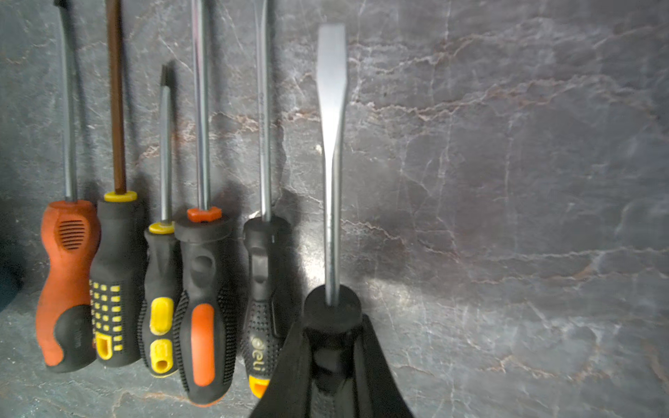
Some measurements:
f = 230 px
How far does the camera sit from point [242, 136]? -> 11.4 cm
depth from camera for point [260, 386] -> 11.4 cm
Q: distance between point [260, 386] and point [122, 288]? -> 8.6 cm
